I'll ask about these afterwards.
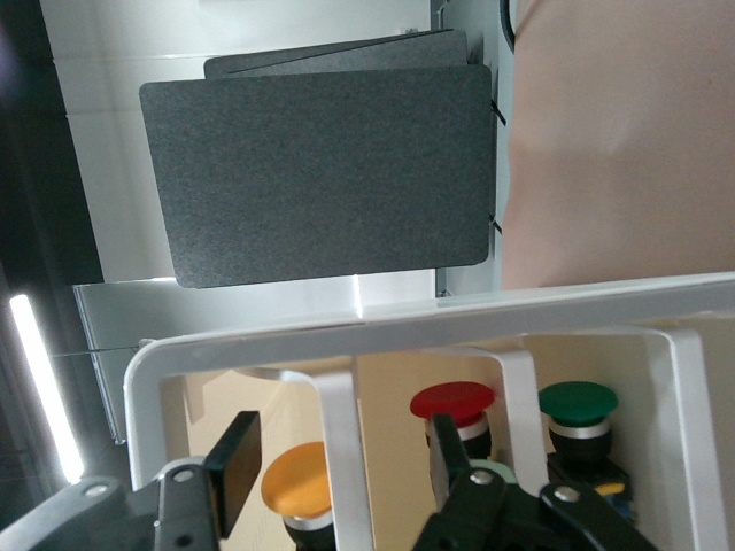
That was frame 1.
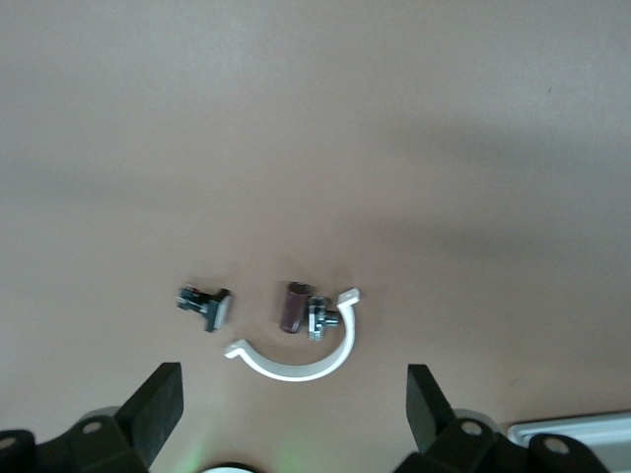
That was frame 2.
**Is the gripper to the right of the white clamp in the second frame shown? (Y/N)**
Y.

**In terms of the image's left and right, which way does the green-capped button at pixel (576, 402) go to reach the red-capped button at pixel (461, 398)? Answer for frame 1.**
Left.

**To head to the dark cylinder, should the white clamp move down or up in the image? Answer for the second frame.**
Up.

